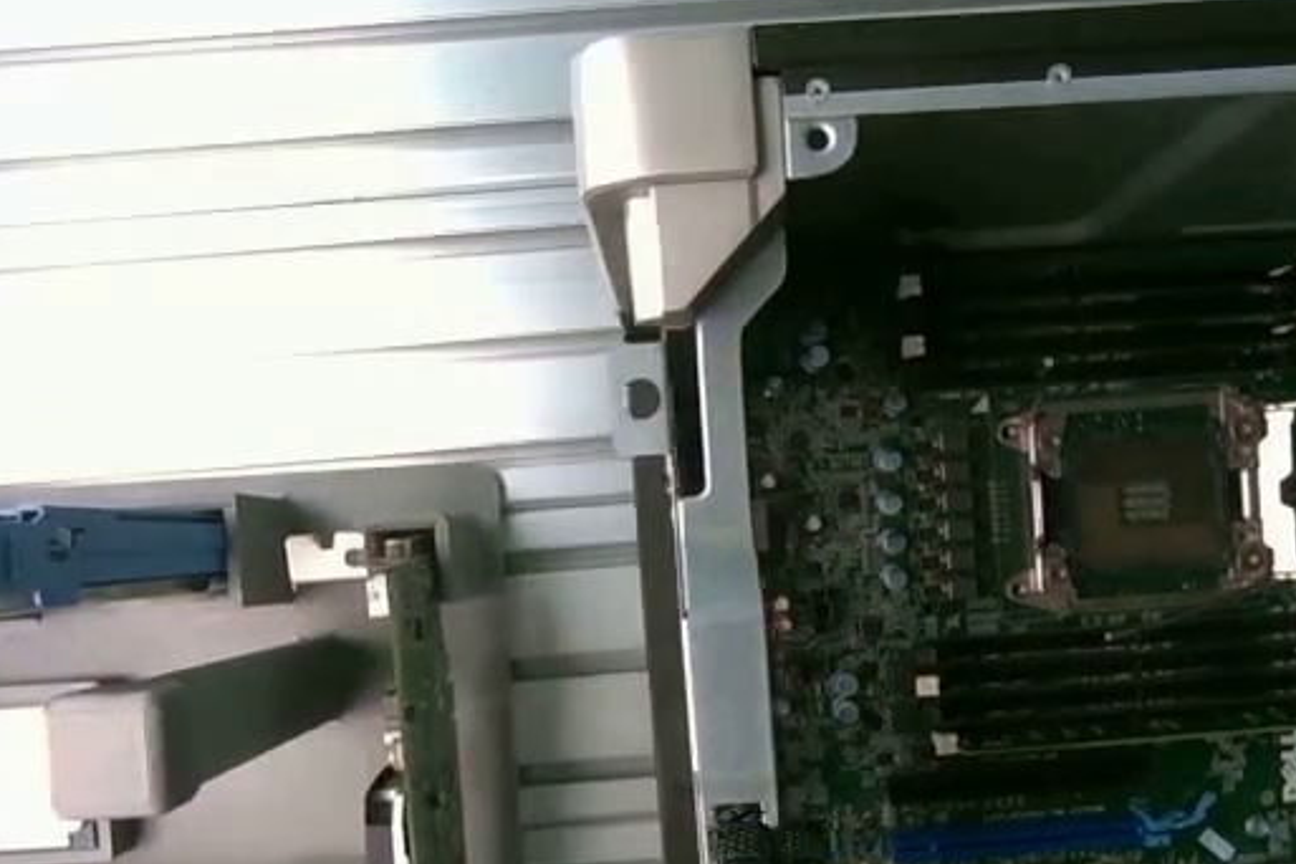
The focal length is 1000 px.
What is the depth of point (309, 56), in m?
0.36
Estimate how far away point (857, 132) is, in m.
0.21
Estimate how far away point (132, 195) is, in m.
0.36
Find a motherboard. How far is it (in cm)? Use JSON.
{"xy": [1140, 536], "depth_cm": 35.3}
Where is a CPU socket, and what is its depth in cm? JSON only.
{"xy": [1140, 483], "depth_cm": 35.3}
